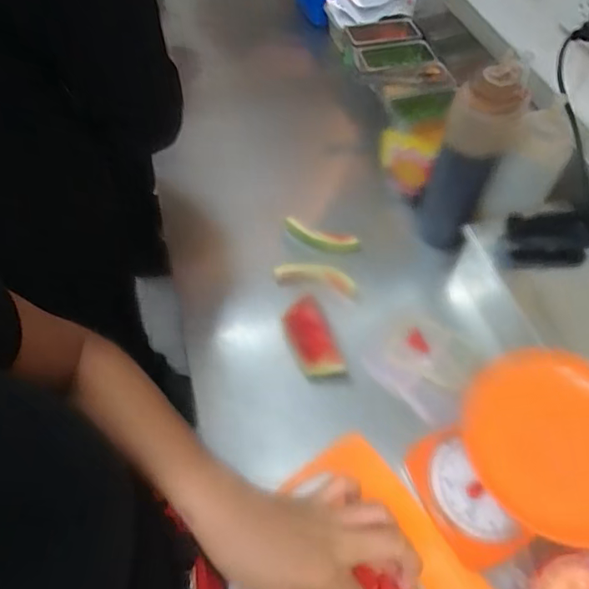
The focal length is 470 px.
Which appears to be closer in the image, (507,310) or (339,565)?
(339,565)

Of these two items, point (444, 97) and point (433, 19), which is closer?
point (444, 97)

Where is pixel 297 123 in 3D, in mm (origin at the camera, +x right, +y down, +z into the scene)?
(5, -319, 880)

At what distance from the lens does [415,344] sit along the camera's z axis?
0.617 meters

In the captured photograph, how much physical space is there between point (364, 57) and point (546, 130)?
17.03 inches

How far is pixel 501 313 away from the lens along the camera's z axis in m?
0.648

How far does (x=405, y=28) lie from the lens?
0.927 meters

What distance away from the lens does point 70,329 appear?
404 millimetres

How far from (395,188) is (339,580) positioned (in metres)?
0.585

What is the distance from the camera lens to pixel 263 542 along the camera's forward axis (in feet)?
1.004

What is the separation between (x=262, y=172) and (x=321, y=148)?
0.114m

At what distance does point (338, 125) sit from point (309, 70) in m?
0.204

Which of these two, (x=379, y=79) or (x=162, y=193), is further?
(x=379, y=79)

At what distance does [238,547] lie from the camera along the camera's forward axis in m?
0.305

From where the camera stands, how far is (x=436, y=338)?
615 mm

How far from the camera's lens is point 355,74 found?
0.861 meters

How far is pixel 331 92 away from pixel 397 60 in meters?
0.134

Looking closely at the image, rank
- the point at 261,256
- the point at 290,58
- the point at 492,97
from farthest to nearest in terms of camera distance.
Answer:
the point at 290,58 > the point at 261,256 > the point at 492,97

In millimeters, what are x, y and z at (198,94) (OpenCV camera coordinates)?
(-198, -410, 970)

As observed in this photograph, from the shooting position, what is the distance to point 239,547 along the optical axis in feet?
1.001

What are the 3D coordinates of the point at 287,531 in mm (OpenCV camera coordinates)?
(-5, 155, 309)

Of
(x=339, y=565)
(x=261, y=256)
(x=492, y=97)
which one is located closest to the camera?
(x=339, y=565)

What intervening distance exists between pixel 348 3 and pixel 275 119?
12.56 inches
